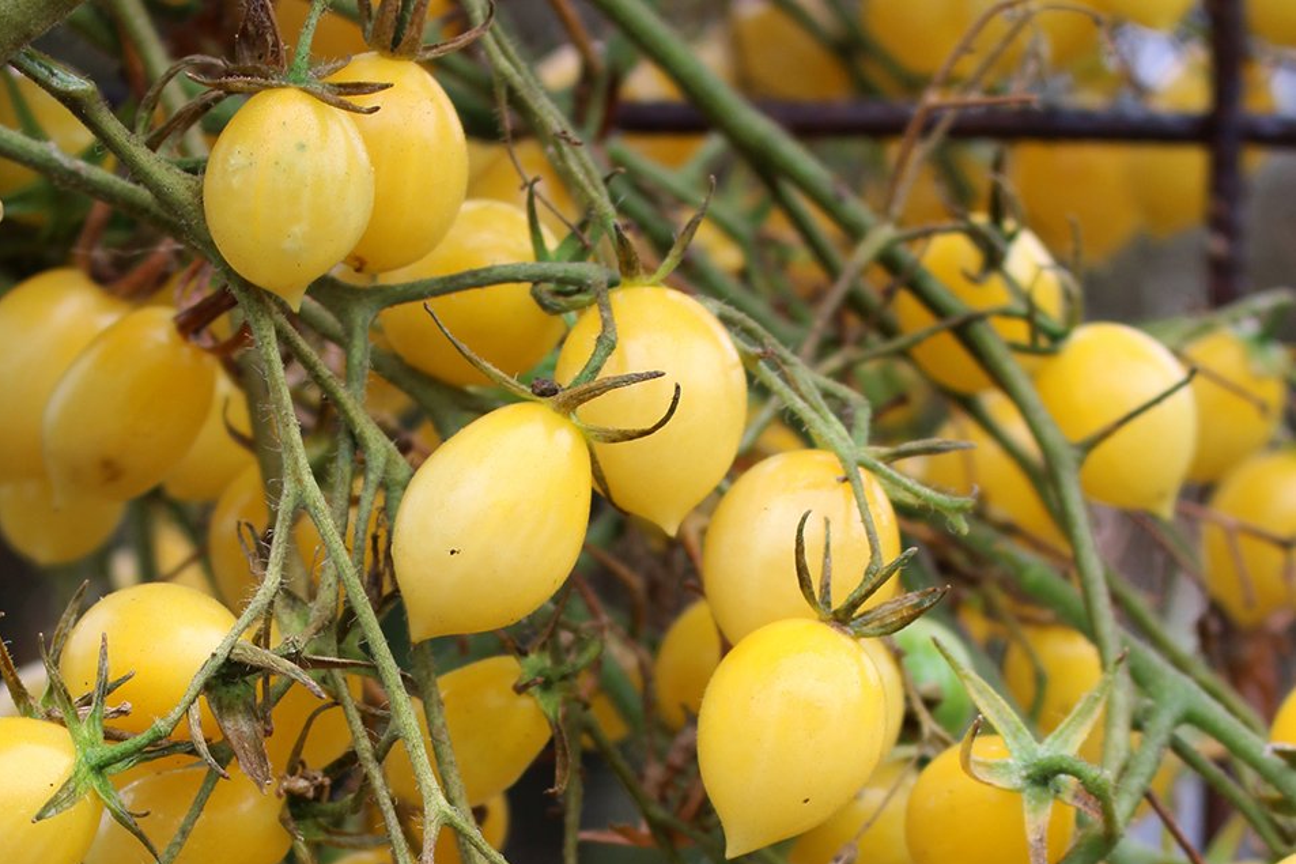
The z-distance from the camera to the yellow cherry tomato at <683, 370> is three hundred thirty-nine millimetres.
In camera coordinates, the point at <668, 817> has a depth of three hundred eighty-six millimetres.
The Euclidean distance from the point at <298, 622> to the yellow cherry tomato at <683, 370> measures fifty-nine millimetres.
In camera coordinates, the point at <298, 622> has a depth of three hundred twenty-six millimetres.
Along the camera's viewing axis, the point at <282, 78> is three hundred twenty-five millimetres out.
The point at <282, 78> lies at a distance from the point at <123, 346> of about seventy-two millimetres.
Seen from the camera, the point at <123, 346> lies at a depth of three hundred eighty-seven millimetres.
